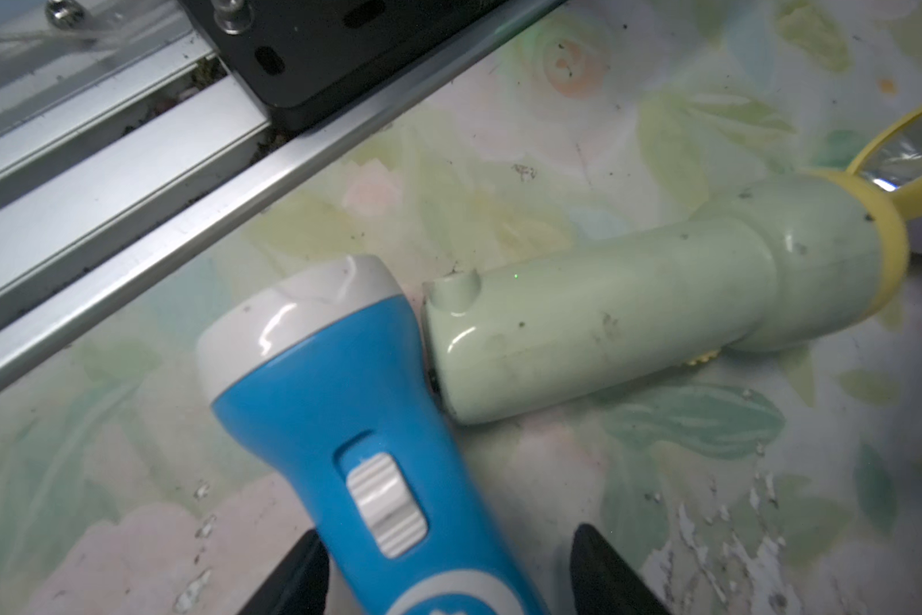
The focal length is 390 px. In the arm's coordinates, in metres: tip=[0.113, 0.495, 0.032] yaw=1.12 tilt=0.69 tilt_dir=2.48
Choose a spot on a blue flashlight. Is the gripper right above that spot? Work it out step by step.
Blue flashlight: at (359, 443)
Going straight down, the gripper lands at: (440, 543)
Offset right in the image ≈ -0.020 m
Offset up in the image ≈ 0.024 m
Image right, in the arm's axes = (cos(yaw), sin(yaw)) = (cos(1.12), sin(1.12)) = (0.436, 0.900)
Image up, in the arm's axes = (-sin(yaw), cos(yaw)) = (-0.900, 0.436)
Move = offset right * image right + offset up * image up = -0.020 * (0.436, 0.900) + 0.024 * (-0.900, 0.436) = (-0.030, -0.008) m
New position = tip + move = (0.113, 0.495) + (-0.030, -0.008) = (0.083, 0.487) m
Length of the move = sqrt((-0.030)^2 + (-0.008)^2) = 0.031 m
Lined up (within 0.02 m)? 0.031 >= 0.02, so no
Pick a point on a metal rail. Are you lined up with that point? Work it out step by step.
Metal rail: at (61, 234)
Going straight down, the gripper lands at: (440, 543)
Offset right in the image ≈ -0.113 m
Offset up in the image ≈ 0.077 m
Image right, in the arm's axes = (cos(yaw), sin(yaw)) = (cos(1.12), sin(1.12)) = (0.436, 0.900)
Image up, in the arm's axes = (-sin(yaw), cos(yaw)) = (-0.900, 0.436)
Move = offset right * image right + offset up * image up = -0.113 * (0.436, 0.900) + 0.077 * (-0.900, 0.436) = (-0.119, -0.068) m
New position = tip + move = (0.113, 0.495) + (-0.119, -0.068) = (-0.006, 0.427) m
Length of the move = sqrt((-0.119)^2 + (-0.068)^2) = 0.137 m
Lined up (within 0.02 m)? 0.137 >= 0.02, so no
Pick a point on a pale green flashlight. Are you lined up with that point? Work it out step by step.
Pale green flashlight: at (658, 300)
Going straight down, the gripper lands at: (440, 543)
Offset right in the image ≈ 0.051 m
Offset up in the image ≈ 0.055 m
Image right, in the arm's axes = (cos(yaw), sin(yaw)) = (cos(1.12), sin(1.12)) = (0.436, 0.900)
Image up, in the arm's axes = (-sin(yaw), cos(yaw)) = (-0.900, 0.436)
Move = offset right * image right + offset up * image up = 0.051 * (0.436, 0.900) + 0.055 * (-0.900, 0.436) = (-0.027, 0.070) m
New position = tip + move = (0.113, 0.495) + (-0.027, 0.070) = (0.086, 0.565) m
Length of the move = sqrt((-0.027)^2 + 0.070^2) = 0.075 m
Lined up (within 0.02 m)? 0.075 >= 0.02, so no
